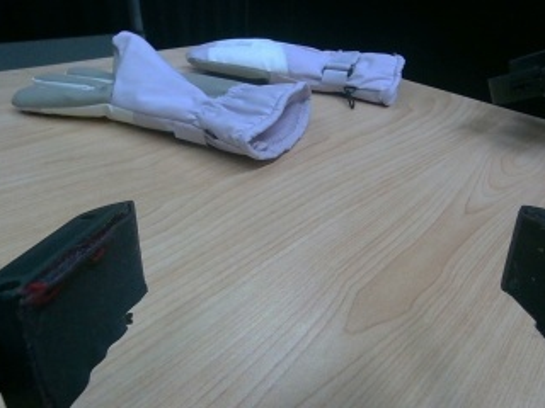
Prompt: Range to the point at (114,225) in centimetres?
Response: 7.8

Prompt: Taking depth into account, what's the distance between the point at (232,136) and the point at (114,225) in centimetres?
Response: 17.9

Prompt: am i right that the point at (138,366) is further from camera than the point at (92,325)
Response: yes

